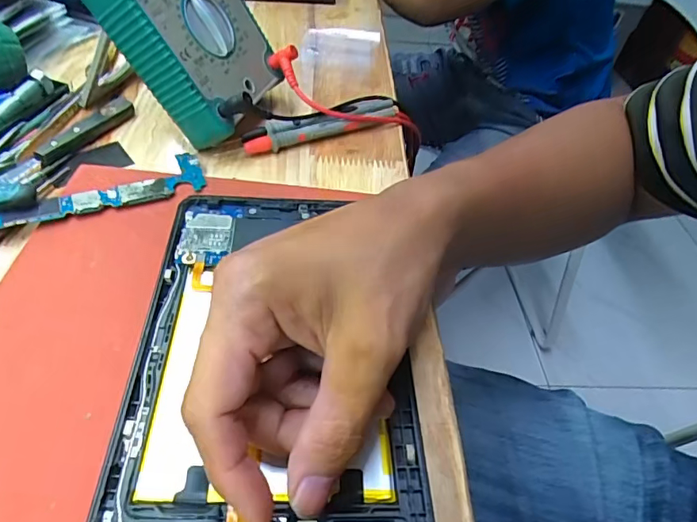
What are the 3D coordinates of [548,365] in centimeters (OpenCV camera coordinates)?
(47.3, 24.9, 115.4)

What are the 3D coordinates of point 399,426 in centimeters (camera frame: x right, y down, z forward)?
(2.2, 7.1, 20.5)

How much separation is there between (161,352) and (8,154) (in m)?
0.20

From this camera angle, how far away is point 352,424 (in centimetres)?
16.0

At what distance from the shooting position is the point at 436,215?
0.20 meters

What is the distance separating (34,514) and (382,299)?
15.0cm

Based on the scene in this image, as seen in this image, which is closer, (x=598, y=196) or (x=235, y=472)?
(x=235, y=472)

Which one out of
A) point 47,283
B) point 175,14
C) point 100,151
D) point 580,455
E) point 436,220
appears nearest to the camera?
point 436,220

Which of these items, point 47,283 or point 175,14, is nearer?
point 47,283

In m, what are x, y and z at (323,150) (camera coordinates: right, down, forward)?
(-0.019, -0.082, 0.360)

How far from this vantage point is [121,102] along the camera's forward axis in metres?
0.36

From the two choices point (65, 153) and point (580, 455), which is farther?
point (580, 455)

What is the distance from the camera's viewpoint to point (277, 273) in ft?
0.52

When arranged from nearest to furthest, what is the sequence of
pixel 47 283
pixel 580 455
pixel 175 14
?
1. pixel 47 283
2. pixel 175 14
3. pixel 580 455

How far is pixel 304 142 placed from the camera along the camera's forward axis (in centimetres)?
36.1

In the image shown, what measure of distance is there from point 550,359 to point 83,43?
1.11m

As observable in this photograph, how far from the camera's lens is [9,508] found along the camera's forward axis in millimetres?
171

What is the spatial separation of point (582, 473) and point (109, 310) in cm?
35.0

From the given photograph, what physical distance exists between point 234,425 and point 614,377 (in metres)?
1.25

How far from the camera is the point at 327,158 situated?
350mm

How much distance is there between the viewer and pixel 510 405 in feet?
1.32

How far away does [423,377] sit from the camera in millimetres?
236

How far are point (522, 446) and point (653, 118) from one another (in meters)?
0.25
